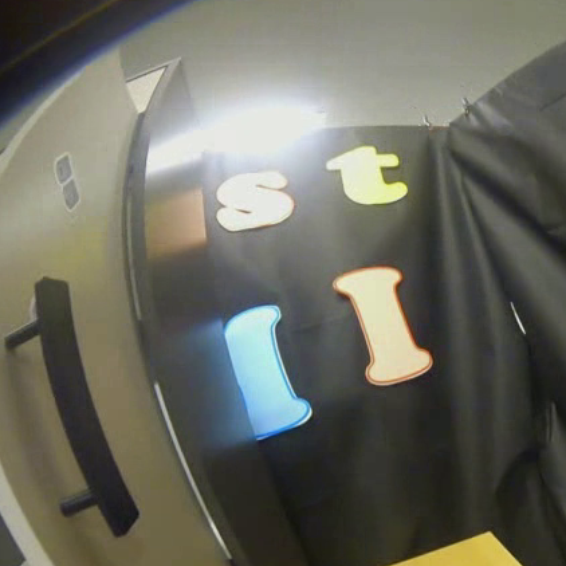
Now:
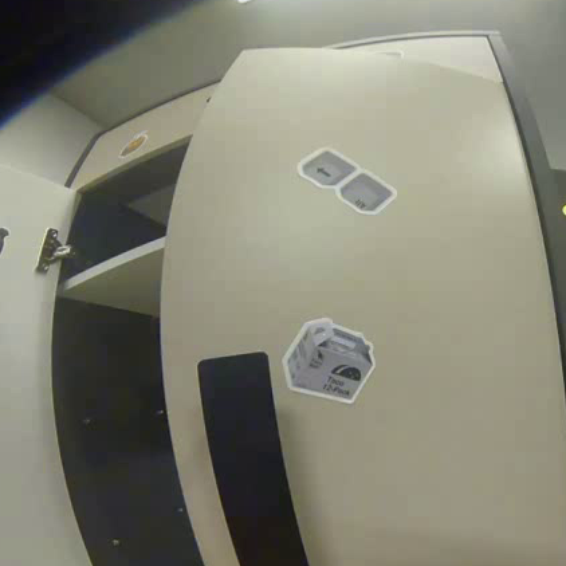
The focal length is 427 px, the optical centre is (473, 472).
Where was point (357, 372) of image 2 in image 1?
moved
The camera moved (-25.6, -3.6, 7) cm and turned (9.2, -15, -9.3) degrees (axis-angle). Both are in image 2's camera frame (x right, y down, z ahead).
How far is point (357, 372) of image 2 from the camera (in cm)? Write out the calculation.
Same point in image 1: it moved, so can't triangulate
Depth ~ 22.6 cm
